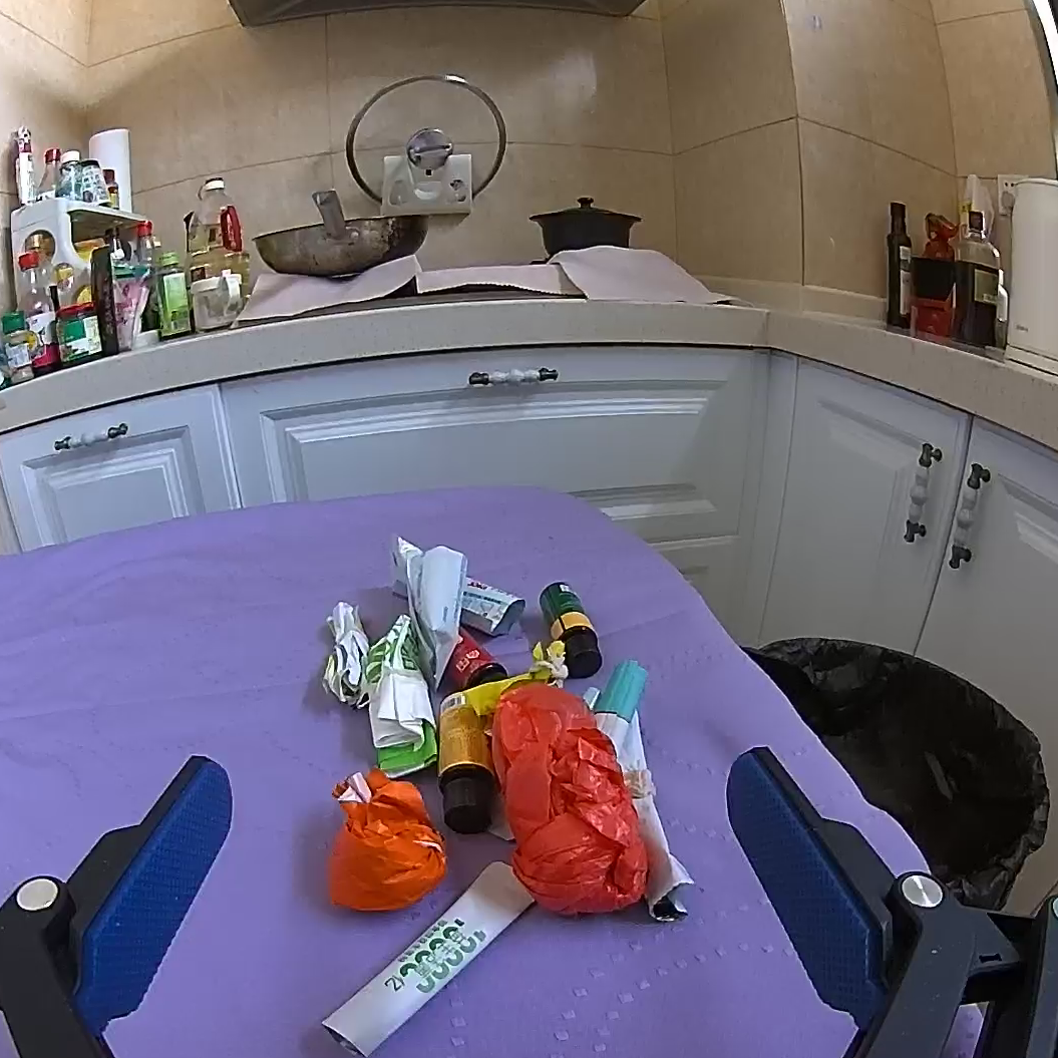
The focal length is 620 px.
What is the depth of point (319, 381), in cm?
75.9
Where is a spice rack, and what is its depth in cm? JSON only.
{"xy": [66, 270], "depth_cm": 73.7}
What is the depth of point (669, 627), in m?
0.36
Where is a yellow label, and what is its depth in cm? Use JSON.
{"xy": [464, 756], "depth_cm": 24.8}
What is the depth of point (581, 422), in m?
0.84
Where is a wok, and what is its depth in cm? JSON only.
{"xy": [337, 245], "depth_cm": 83.2}
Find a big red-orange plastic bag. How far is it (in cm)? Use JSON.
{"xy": [570, 811], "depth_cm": 19.5}
